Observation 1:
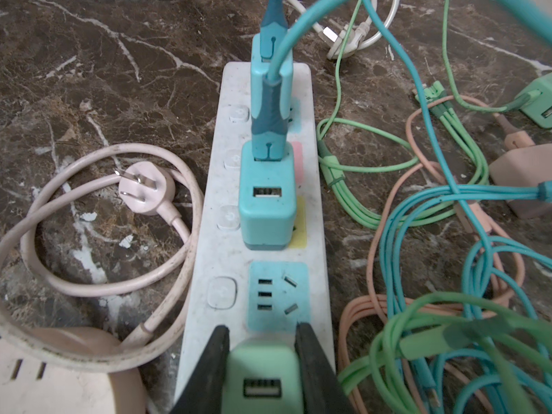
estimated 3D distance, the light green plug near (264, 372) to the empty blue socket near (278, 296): 2.1 inches
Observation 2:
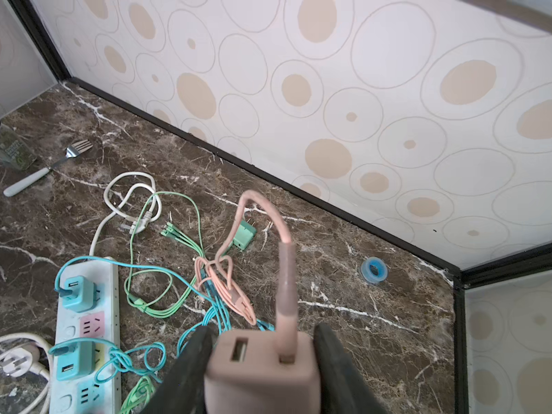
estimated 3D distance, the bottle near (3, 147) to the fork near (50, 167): 2.9 inches
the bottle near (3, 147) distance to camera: 16.2 inches
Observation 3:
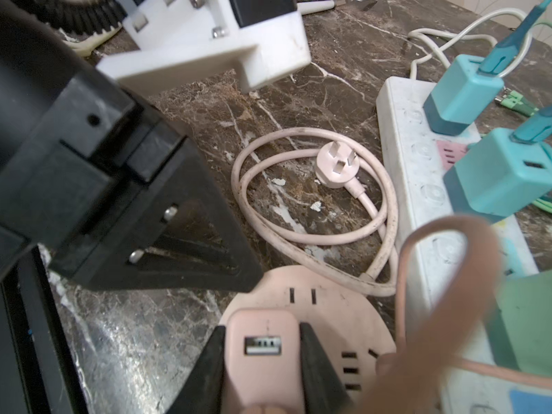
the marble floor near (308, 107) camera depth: 10.4 inches
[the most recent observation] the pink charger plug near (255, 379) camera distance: 2.9 inches
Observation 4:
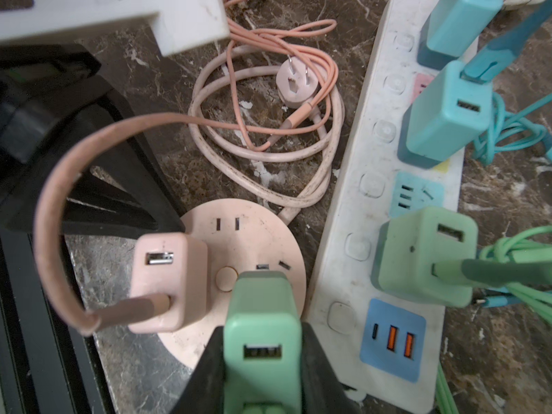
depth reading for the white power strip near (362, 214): 6.2 inches
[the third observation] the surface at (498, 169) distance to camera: 5.7 inches
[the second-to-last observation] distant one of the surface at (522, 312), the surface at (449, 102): the surface at (449, 102)
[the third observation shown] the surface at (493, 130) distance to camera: 6.0 inches
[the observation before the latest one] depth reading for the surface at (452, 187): 7.0 inches
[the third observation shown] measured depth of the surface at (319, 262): 5.6 inches
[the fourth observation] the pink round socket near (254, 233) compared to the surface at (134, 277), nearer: the surface at (134, 277)
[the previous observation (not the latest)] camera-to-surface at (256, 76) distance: 4.1 inches
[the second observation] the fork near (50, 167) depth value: 18.6 inches
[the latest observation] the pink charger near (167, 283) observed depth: 4.2 inches
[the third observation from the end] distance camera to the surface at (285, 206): 21.8 inches
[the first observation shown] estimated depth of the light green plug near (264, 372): 3.0 inches
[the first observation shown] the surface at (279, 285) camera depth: 5.1 inches
